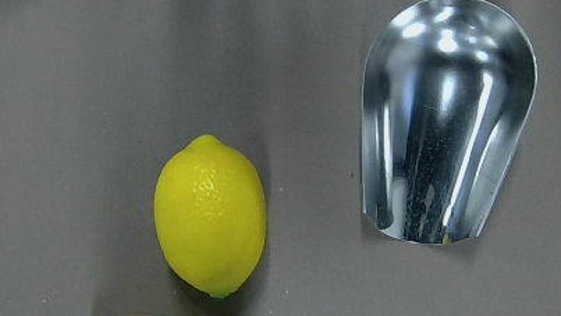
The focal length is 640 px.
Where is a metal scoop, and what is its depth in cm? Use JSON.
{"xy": [451, 66], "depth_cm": 37.2}
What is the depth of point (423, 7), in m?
0.368
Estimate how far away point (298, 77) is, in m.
0.416
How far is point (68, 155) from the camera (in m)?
0.422
